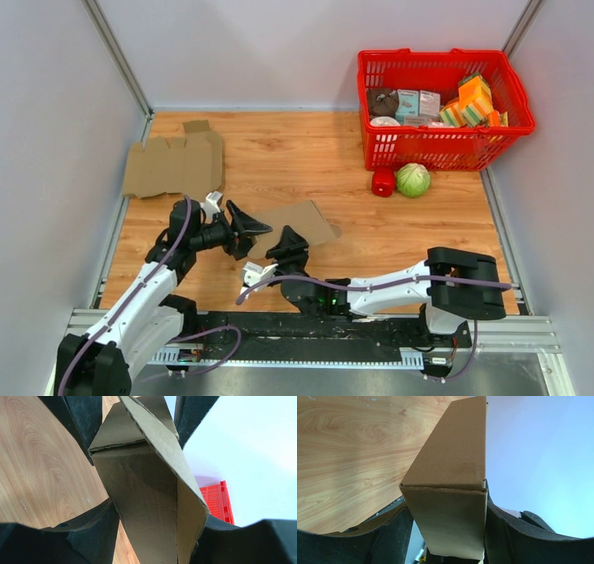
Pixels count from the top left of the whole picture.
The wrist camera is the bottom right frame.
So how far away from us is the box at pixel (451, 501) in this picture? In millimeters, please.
roughly 89 mm
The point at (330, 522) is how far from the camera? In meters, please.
roughly 0.214 m
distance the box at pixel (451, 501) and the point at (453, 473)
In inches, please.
roughly 0.6 in
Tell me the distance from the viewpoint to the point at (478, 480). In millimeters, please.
roughly 81 mm
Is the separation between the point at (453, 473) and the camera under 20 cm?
yes
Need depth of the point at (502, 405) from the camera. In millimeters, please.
roughly 710 mm
